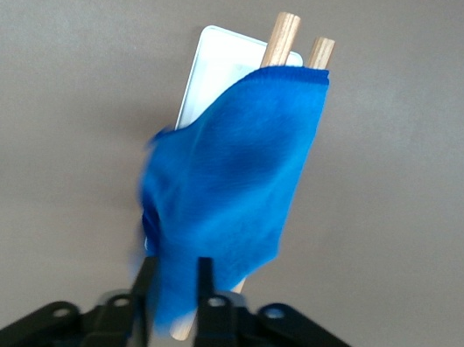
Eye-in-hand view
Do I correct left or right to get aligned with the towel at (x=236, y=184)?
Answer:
Right.
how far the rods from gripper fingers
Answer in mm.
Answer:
159 mm.
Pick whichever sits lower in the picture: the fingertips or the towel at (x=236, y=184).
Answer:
The fingertips.
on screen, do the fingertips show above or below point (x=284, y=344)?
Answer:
Above.
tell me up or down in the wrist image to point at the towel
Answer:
Up.
